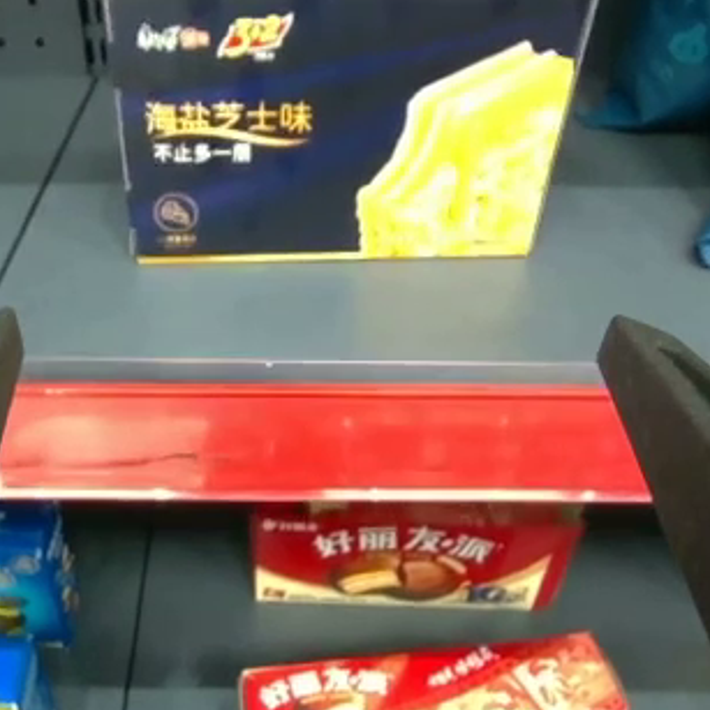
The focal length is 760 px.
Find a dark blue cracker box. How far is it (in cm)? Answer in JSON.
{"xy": [345, 91], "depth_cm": 25.8}
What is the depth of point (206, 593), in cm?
63.1
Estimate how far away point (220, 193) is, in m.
0.280
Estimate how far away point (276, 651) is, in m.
0.595
